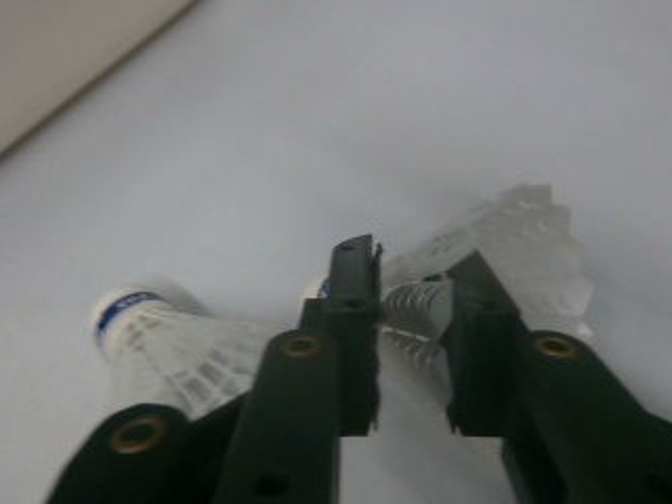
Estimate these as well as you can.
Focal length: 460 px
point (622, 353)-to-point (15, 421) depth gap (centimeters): 3
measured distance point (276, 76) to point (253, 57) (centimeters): 2
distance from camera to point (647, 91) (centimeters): 18
